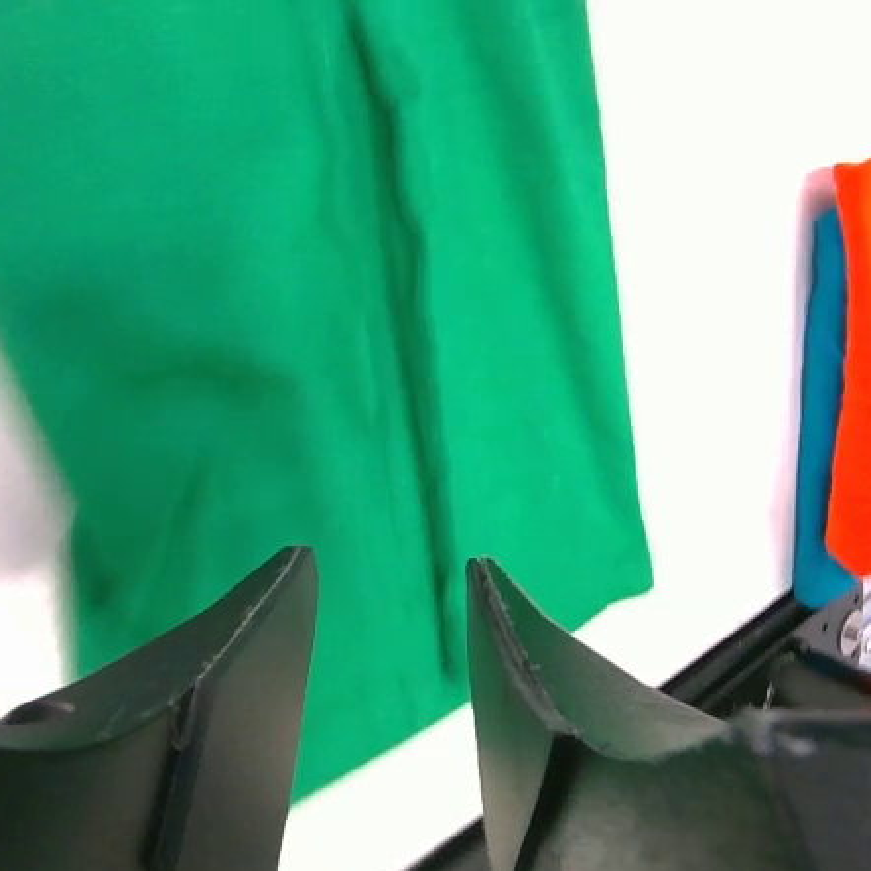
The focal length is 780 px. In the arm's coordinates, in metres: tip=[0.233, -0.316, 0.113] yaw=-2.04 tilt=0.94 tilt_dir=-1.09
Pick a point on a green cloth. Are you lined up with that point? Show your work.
Green cloth: pixel (284, 245)
Going straight down, the gripper lands at: (201, 498)
Gap right in the image ≈ 0.027 m
Gap up in the image ≈ 0.072 m
Image right, in the arm's axes = (cos(yaw), sin(yaw)) = (cos(-2.04), sin(-2.04)) = (-0.452, -0.892)
Image up, in the arm's axes = (-sin(yaw), cos(yaw)) = (0.892, -0.452)
Move = gap right · image right + gap up · image up = 0.027 · (-0.452, -0.892) + 0.072 · (0.892, -0.452) = (0.052, -0.057) m
Target = tip + move = (0.233, -0.316) + (0.052, -0.057) = (0.285, -0.373) m
Length of the move = √(0.052² + (-0.057)²) = 0.077 m
Lined up (within 0.02 m)? 0.077 ≥ 0.02, so no
